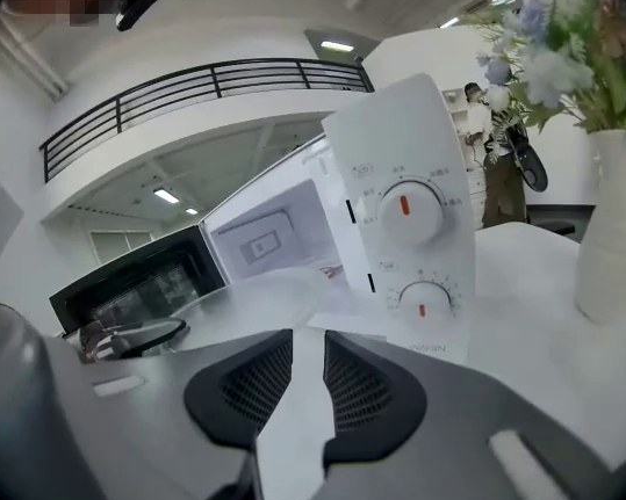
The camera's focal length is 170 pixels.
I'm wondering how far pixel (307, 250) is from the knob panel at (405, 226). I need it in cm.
47.1 cm

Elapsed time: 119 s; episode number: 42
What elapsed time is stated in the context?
119 s

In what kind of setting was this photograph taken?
It was taken indoors, in a bright white-walled space with a railed upper level.

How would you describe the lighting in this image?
Bright indoor lighting

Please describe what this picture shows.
A gripper is positioned in front of an open white microwave with two dials, with a vase of flowers to the right and a person standing in the background.

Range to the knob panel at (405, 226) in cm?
9.2 cm

